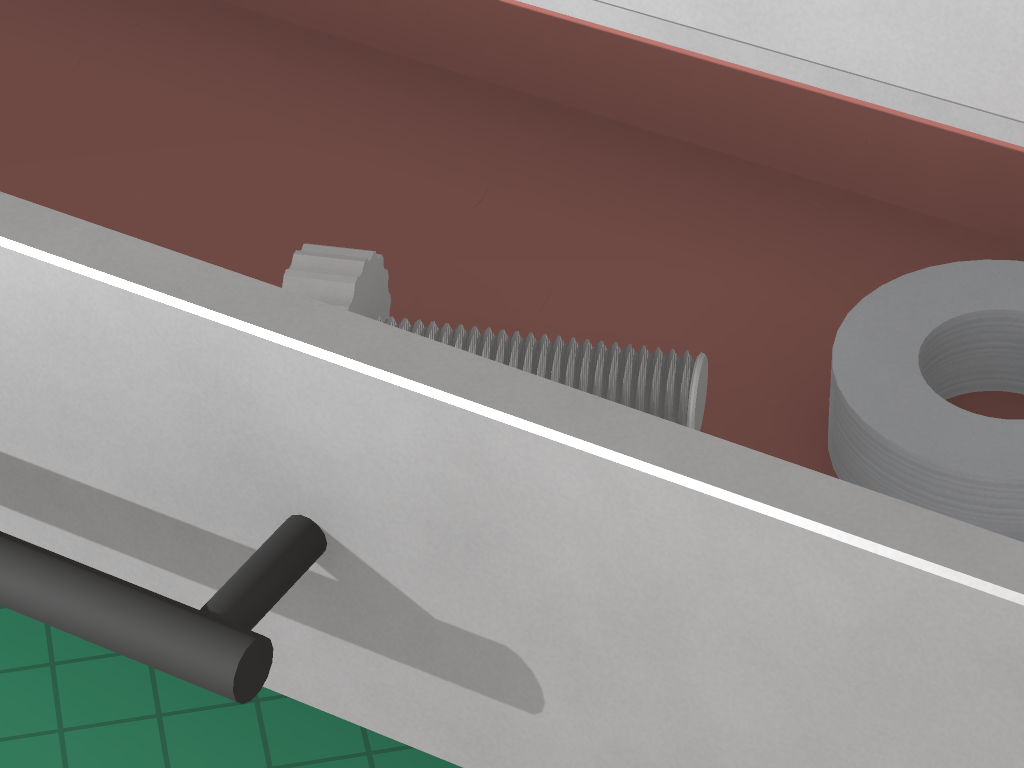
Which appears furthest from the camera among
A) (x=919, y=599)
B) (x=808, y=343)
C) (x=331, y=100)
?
(x=331, y=100)

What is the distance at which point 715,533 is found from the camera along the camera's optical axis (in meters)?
0.457

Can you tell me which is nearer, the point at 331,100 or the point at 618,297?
the point at 618,297

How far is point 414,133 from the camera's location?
66.1 cm

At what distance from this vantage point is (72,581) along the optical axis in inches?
19.28

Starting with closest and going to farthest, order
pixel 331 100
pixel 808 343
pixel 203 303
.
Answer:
pixel 203 303 < pixel 808 343 < pixel 331 100

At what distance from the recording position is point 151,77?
68.0cm

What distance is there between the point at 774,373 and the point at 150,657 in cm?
16.0

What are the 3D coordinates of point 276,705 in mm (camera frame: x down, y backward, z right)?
(69, -681, -51)

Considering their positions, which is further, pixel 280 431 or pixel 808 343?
pixel 808 343

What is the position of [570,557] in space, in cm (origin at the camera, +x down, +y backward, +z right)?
(2.6, -47.6, 0.9)

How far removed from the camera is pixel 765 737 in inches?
18.72

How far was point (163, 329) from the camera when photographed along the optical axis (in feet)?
1.623

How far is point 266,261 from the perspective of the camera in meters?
0.627

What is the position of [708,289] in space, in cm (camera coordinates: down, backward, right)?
(-1.8, -61.7, 3.8)

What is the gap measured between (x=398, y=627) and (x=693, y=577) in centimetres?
6.2

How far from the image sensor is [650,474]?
17.98 inches

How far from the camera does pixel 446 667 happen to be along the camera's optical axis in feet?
1.658

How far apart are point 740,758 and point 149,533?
0.110 m

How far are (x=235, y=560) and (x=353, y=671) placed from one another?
2.6 centimetres

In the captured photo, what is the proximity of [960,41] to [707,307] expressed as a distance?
0.420ft

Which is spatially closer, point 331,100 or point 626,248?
point 626,248

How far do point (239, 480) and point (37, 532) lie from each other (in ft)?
0.174
